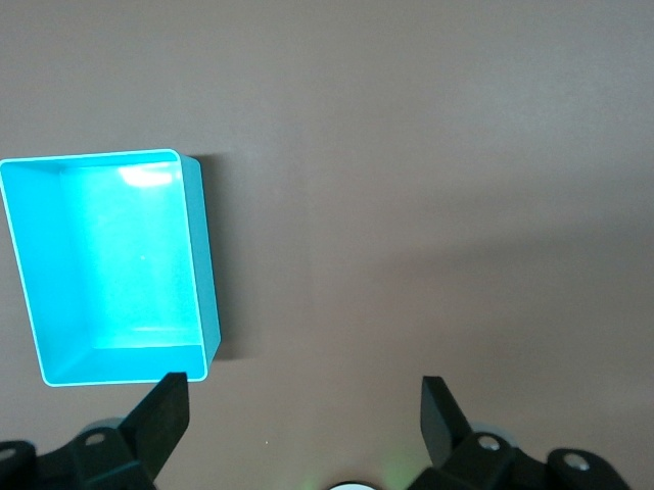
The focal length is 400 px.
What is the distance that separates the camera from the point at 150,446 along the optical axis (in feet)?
0.396

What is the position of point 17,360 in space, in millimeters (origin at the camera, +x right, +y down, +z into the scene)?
(-528, 189, 664)

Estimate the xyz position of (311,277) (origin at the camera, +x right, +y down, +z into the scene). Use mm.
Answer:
(-30, 44, 628)

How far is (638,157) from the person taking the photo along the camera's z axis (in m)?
0.585

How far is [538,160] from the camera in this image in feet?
1.928

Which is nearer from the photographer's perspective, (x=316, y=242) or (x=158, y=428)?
(x=158, y=428)

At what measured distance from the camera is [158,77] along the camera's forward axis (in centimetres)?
57.4

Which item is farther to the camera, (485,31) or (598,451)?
(598,451)

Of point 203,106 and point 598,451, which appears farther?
point 598,451

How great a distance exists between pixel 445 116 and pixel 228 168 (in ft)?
1.085

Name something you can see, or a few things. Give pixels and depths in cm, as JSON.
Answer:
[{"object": "bin", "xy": [107, 264], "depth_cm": 63.2}]

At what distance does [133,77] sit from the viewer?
1.886 feet

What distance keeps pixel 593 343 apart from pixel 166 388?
710 millimetres

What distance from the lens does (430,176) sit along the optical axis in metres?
0.595

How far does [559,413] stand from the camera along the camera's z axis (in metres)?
0.667

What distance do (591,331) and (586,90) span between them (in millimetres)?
374

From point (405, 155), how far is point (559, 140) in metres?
0.229

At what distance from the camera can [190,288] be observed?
636 millimetres
